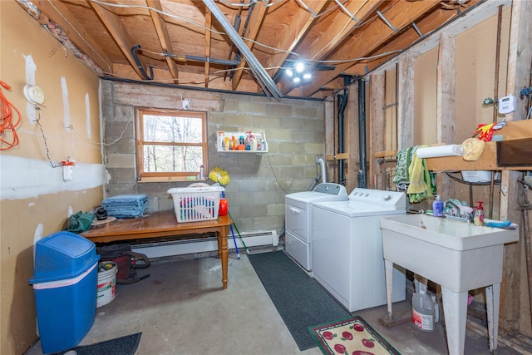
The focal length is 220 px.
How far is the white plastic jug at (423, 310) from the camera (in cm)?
178.5
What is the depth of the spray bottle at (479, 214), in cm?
159.0
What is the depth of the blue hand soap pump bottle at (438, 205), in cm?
183.3
